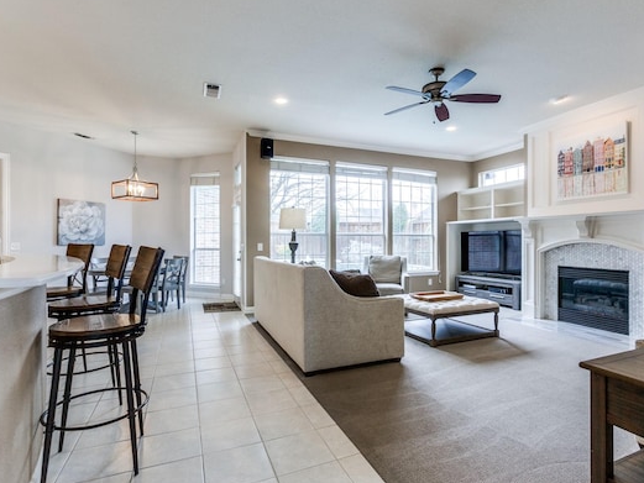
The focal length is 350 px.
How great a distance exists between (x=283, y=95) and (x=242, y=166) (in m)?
1.80

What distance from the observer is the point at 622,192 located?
4.11 metres

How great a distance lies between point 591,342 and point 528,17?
11.6 ft

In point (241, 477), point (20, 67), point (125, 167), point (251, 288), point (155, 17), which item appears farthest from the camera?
point (125, 167)

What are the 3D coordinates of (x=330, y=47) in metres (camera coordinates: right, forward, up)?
(0.08, 3.11, 1.72)

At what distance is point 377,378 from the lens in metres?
3.03

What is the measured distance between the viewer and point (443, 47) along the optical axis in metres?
3.05

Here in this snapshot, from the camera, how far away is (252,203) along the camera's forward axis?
564 cm

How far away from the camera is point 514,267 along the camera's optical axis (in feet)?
20.0

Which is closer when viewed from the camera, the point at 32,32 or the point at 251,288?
the point at 32,32

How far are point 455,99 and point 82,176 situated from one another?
248 inches

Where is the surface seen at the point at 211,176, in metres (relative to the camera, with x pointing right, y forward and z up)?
(-2.22, 7.28, 1.33)

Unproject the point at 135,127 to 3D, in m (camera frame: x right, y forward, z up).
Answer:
(-2.80, 5.46, 1.72)

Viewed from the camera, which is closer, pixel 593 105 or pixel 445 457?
pixel 445 457

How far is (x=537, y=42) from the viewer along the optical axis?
9.71 ft

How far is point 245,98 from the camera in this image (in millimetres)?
4282

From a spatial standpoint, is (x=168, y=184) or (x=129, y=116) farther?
(x=168, y=184)

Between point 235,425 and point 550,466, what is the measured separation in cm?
183

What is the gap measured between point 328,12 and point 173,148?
16.3 ft

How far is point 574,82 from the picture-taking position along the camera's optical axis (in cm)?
372

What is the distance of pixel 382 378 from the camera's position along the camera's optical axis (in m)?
3.03

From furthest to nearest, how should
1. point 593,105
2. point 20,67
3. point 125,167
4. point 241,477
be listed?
point 125,167 → point 593,105 → point 20,67 → point 241,477

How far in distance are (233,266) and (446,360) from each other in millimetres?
4805
